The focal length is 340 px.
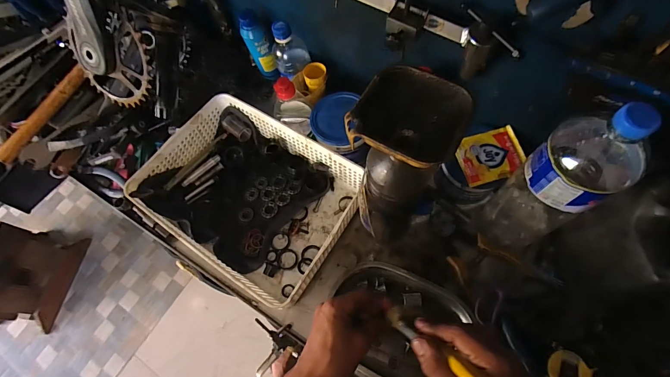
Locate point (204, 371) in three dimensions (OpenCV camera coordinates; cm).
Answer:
(-49.7, 69.5, 129.9)

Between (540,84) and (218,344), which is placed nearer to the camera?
(540,84)

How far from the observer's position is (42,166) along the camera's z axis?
2.124ft

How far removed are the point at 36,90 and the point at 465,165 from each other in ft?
2.66

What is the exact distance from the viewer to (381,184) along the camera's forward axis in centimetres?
37.7

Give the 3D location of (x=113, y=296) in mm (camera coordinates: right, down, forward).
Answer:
(-919, 447, 1416)

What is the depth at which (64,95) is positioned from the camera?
2.204ft

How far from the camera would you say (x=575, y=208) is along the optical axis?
1.224ft

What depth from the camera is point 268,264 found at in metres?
0.55

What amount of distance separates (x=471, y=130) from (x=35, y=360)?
1758 millimetres

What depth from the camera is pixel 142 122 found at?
0.64 m

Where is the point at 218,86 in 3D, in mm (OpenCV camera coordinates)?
(-231, -204, 679)

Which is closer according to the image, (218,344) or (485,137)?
(485,137)

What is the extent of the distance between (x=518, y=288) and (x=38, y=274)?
1707 mm

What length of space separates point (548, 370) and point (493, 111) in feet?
1.20

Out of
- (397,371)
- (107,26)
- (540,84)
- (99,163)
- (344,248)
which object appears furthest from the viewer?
(99,163)

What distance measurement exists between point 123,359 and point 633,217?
161.1 cm

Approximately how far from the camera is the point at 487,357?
328 mm

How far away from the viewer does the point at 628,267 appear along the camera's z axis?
1.330 feet

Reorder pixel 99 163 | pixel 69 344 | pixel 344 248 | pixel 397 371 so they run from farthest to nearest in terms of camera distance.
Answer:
pixel 69 344 > pixel 99 163 > pixel 344 248 > pixel 397 371

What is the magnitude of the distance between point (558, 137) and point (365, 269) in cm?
31.6

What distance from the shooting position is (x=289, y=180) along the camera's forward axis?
617 mm

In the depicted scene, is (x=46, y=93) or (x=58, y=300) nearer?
(x=46, y=93)
